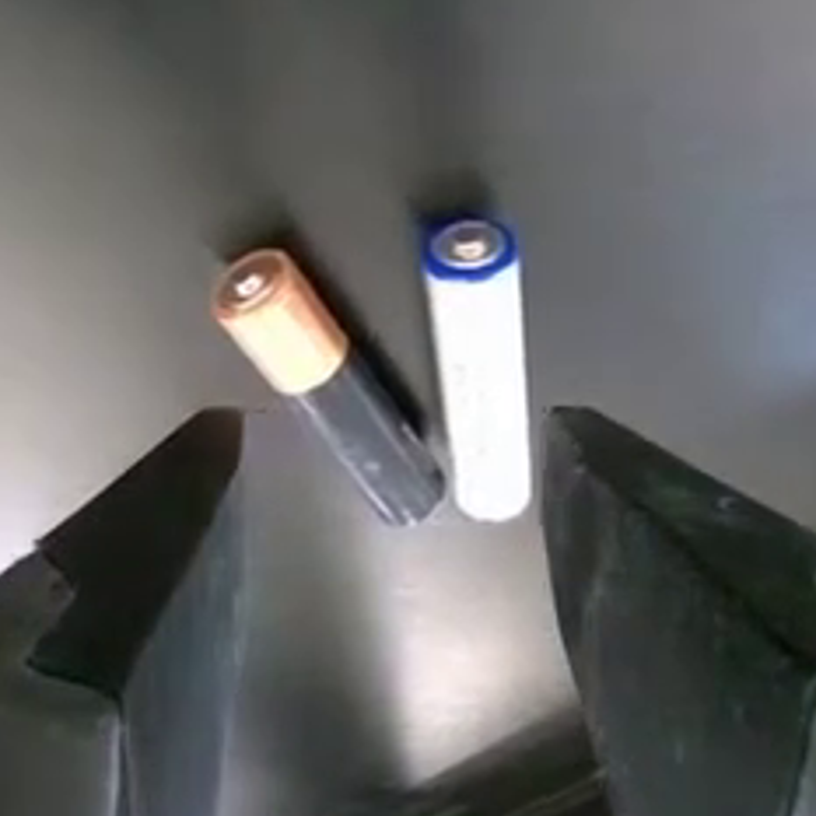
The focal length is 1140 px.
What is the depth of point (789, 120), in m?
0.122
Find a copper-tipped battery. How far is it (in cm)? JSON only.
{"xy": [320, 379], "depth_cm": 12.8}
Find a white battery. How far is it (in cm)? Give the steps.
Location: (478, 362)
Edge pixels: (440, 373), (528, 365)
Size in pixels = √((528 − 440)² + (373 − 365)²) = 88 px
True size ≈ 1.0 cm
Depth = focal length × true size / size in pixels = 1140 × 1.0 / 88 = 13.0 cm
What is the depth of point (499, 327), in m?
0.125
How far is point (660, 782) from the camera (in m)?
0.078
